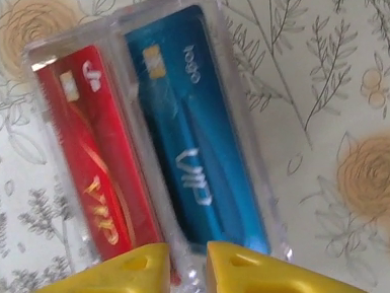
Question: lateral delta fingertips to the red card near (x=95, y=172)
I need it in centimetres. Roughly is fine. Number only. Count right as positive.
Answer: -4

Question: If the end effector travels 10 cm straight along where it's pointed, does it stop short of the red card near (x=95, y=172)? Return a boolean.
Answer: False

